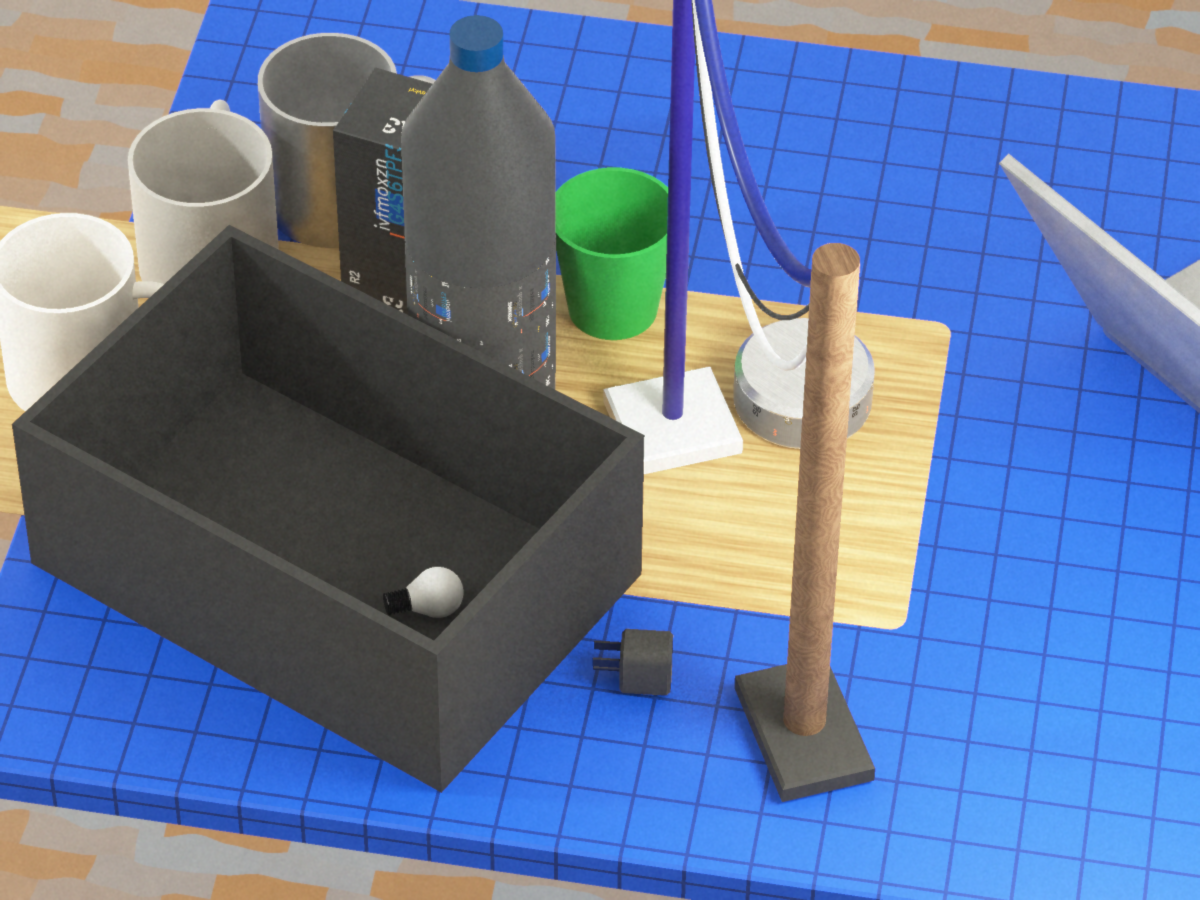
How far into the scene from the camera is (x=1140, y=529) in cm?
247.6

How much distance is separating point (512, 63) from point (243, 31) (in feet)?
0.600

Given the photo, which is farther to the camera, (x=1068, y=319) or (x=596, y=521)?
(x=1068, y=319)

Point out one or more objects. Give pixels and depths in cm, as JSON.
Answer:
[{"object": "mug", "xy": [61, 297], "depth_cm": 256.2}, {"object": "charger", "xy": [640, 661], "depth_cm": 236.0}]

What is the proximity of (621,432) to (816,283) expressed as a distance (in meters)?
0.297

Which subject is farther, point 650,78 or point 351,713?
point 650,78

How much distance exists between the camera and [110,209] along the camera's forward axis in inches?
155.17

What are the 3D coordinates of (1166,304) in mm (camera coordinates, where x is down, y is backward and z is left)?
(-82, -2337, -319)

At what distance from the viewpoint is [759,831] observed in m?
2.319

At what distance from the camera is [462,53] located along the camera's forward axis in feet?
7.546

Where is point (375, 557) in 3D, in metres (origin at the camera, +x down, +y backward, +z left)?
(0.064, -2.451, 0.133)

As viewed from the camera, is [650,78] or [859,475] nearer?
[859,475]

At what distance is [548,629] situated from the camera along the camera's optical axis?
7.755 ft

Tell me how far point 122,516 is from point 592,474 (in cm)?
26.8

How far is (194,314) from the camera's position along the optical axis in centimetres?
247.1

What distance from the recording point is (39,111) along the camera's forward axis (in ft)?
13.237

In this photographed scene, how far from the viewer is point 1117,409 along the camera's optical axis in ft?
8.344

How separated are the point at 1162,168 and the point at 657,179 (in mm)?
355
